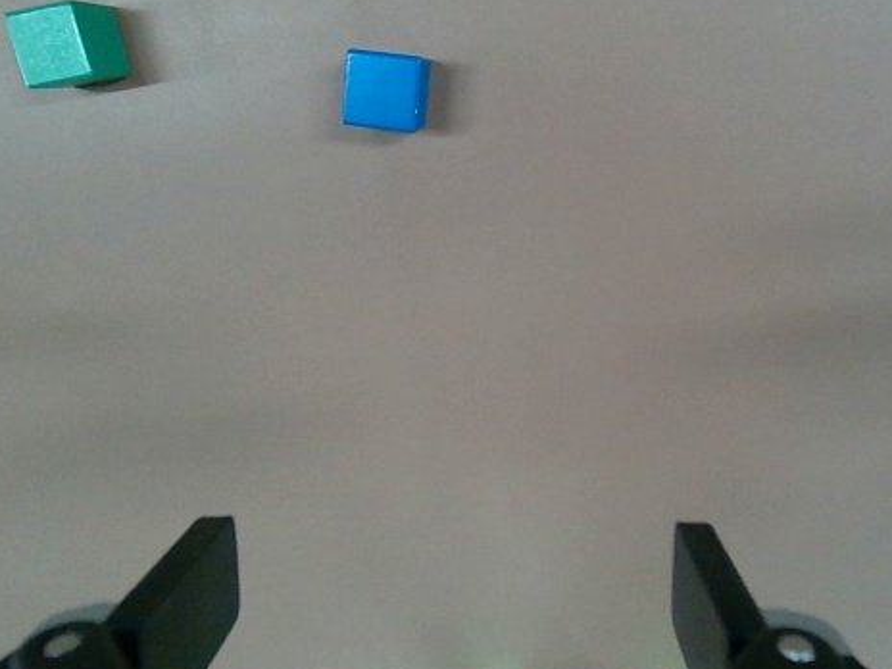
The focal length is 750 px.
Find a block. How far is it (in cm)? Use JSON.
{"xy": [66, 41], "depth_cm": 48.5}
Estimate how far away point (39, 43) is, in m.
0.486
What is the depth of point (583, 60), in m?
0.524
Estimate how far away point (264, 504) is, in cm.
62.4
